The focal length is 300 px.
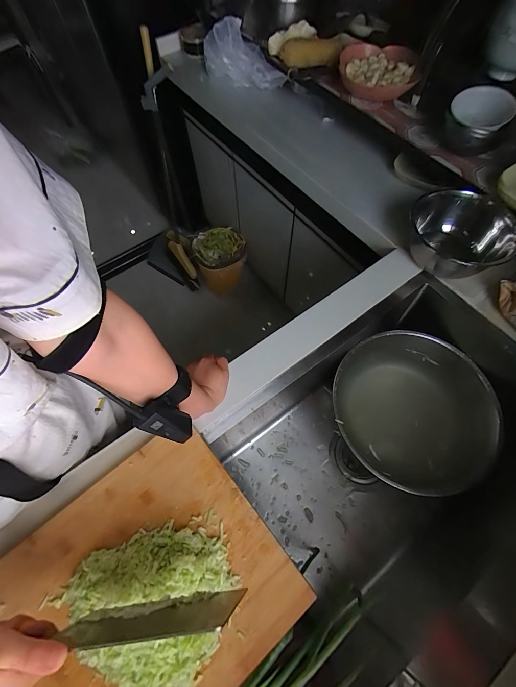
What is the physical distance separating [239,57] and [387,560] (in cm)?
124.0

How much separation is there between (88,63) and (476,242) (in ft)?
5.350

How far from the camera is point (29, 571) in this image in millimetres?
388

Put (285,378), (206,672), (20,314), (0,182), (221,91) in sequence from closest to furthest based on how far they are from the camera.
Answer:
(0,182)
(20,314)
(206,672)
(285,378)
(221,91)

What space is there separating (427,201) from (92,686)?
2.945 feet

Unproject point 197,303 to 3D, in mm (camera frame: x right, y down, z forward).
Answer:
(-307, -202, 1523)

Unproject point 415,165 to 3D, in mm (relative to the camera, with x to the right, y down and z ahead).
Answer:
(349, -395, 661)

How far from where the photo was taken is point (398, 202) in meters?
0.725

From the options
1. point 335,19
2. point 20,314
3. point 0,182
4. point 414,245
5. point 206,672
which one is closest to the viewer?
point 0,182

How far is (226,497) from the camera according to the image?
412 mm

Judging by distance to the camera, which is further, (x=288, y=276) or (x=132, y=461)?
(x=288, y=276)

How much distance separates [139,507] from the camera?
41.3 centimetres

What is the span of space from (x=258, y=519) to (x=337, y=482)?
280 mm

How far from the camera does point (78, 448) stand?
44.0 centimetres

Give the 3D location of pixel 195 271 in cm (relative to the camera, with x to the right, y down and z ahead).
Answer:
(-30.6, -35.4, 146.8)

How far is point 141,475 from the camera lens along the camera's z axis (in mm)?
430

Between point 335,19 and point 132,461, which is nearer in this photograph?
point 132,461

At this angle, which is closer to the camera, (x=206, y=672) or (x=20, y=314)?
(x=20, y=314)

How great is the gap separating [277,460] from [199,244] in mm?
994

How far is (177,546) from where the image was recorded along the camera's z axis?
38.4 centimetres

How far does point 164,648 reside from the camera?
0.331 m

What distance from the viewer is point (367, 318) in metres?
0.566

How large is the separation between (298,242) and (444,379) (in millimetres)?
642
